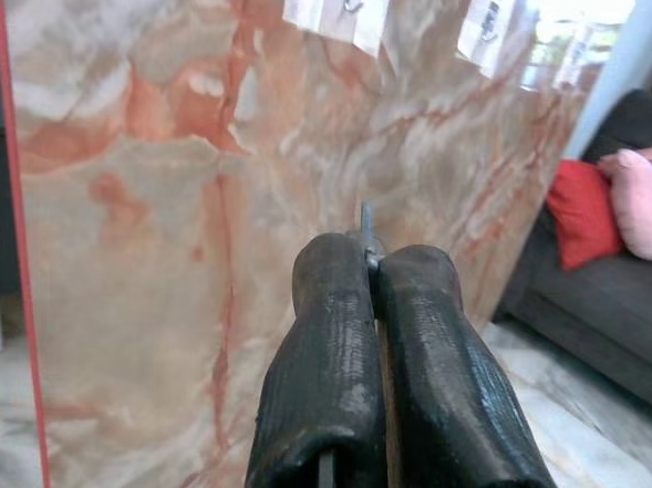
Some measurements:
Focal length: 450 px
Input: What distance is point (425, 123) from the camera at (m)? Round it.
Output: 0.44 meters.
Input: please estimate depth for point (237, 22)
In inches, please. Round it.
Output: 10 inches.
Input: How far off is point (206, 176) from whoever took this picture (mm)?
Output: 288 millimeters.
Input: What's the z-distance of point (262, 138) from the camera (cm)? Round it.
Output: 31 centimeters.
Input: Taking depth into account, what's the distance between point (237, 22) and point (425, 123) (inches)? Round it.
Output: 9 inches.
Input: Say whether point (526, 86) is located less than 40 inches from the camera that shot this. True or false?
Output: True.
